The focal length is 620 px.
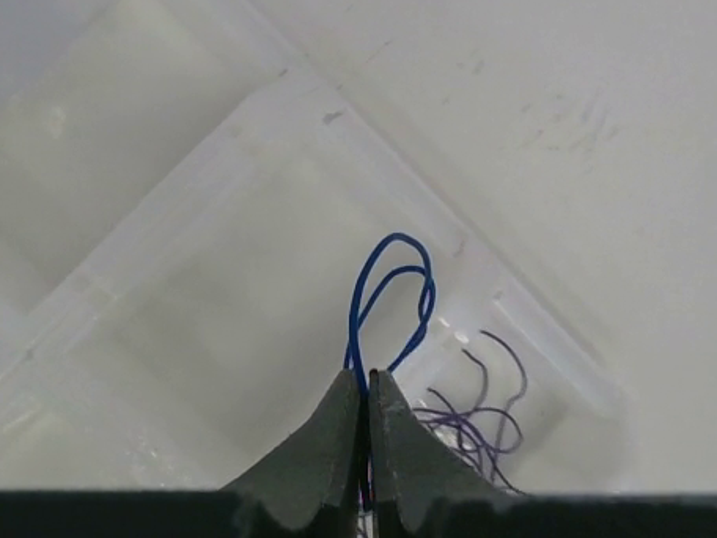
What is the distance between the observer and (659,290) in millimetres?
372

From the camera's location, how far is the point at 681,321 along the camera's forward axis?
37.4 cm

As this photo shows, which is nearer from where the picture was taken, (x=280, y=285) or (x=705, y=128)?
(x=280, y=285)

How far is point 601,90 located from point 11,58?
0.316m

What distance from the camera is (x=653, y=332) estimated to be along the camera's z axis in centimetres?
37.1

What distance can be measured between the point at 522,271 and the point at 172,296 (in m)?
0.197

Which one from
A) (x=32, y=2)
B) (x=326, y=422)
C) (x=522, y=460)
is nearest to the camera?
(x=326, y=422)

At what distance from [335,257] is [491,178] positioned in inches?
4.01

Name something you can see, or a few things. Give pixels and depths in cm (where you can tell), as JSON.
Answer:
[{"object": "thin blue wire", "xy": [390, 304]}, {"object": "white compartment tray", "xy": [101, 115], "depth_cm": 32.7}]

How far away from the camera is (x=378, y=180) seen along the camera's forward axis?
30.8cm

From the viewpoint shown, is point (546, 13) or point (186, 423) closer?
point (186, 423)

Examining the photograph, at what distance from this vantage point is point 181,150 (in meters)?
0.332

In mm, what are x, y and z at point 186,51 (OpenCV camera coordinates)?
(-90, -114, 333)

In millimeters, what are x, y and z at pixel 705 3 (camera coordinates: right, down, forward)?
(213, -162, 383)

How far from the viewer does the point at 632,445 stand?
367 millimetres

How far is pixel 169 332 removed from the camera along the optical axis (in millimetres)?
327

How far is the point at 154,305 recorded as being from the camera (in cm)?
32.6

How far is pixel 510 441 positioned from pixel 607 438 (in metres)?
0.065
